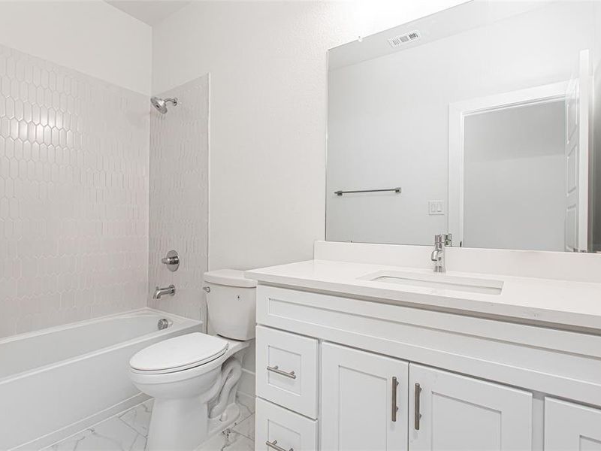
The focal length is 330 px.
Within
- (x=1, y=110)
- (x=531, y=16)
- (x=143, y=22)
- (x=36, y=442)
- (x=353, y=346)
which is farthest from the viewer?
(x=143, y=22)

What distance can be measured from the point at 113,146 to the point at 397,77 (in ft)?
6.37

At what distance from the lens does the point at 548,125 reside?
116 centimetres

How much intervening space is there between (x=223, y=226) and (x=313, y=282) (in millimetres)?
1178

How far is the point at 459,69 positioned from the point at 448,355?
1094 mm

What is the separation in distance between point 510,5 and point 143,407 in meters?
2.54

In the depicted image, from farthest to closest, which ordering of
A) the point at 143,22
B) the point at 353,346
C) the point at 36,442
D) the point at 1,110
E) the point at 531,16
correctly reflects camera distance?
the point at 143,22 > the point at 1,110 > the point at 36,442 > the point at 531,16 > the point at 353,346

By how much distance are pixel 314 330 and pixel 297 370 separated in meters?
0.16

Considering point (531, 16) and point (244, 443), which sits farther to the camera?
point (244, 443)

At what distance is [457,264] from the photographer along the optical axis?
1308mm

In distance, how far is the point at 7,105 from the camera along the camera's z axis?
183 cm

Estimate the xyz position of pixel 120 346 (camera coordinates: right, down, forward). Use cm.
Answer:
(-96, 65, 178)

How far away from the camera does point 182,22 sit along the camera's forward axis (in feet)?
7.71

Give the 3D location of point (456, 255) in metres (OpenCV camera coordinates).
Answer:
(0.61, 0.12, 1.31)

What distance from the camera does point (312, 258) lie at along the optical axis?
5.55 feet

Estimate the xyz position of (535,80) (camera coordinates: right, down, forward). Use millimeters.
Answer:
(819, -507, 1180)

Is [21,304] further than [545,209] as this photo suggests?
Yes

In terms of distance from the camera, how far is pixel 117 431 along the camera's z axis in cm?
164

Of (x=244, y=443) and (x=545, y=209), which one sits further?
(x=244, y=443)

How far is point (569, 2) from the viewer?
44.6 inches

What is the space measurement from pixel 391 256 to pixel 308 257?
44 centimetres

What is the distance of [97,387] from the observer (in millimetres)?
1685

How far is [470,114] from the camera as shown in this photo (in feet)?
4.30
